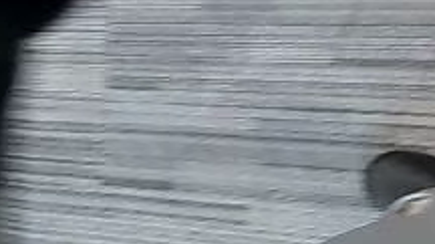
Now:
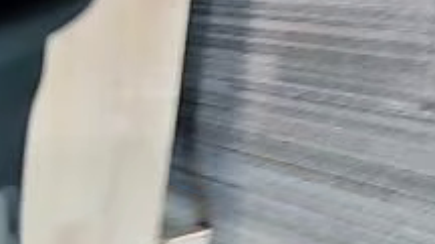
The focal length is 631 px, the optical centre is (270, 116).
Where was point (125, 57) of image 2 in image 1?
out of view
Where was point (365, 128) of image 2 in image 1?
[32, 214]
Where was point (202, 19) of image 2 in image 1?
out of view
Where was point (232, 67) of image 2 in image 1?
out of view
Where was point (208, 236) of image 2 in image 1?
out of view
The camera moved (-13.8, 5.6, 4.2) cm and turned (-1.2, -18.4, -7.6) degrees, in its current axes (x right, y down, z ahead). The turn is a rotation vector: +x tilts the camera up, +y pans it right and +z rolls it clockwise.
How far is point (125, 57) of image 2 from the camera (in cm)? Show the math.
Same point in image 1: out of view, so can't triangulate
Depth ≈ 62.5 cm
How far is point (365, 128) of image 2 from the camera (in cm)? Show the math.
Same point in image 1: (32, 214)
Lens distortion: small
Without the rotation = (32, 214) rotated by (1.2, 18.4, 7.6) degrees = (236, 177)
Disparity in x = 236 - 365 = -129 px
Pixels from centre = 236 - 270 = -34 px
Depth = (focal length × move right - pixels from centre × move ahead) / disparity = (631 × (-13.8) - (-34) × 4.2) / (-129) = (-8707.8 - (-142.8)) / (-129) = -8565 / (-129) = 66.4 cm
